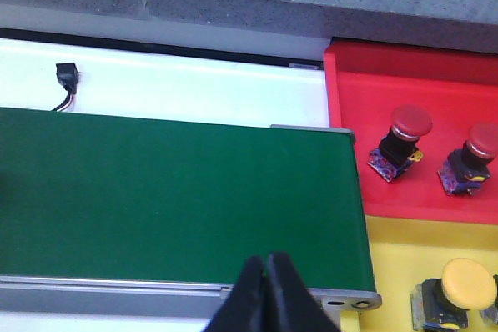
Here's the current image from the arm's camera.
The forward offset of the yellow button seen at (x=470, y=288) from the gripper's fingertips along the gripper's pointing direction is 144 millimetres.
The remaining forward travel before the fingers are even with the yellow tray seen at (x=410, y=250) is 239 millimetres.
To reach the yellow button seen at (x=470, y=288), the hand has to go right.
The arm's lateral step to align the jaws with the yellow tray is 131 millimetres to the right.
